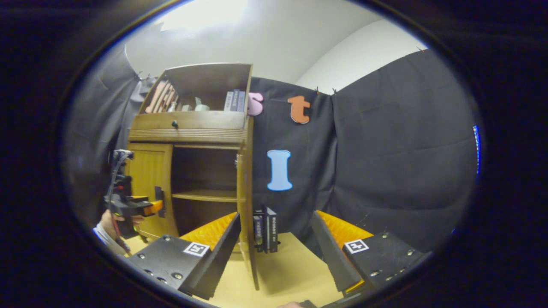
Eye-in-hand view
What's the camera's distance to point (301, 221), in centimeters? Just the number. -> 87.3
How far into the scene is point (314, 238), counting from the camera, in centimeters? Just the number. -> 88.6
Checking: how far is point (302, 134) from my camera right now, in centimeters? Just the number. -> 99.7
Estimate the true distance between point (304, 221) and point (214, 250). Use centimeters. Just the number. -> 95.8
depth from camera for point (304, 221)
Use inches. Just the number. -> 34.5
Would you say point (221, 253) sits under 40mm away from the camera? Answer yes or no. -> no
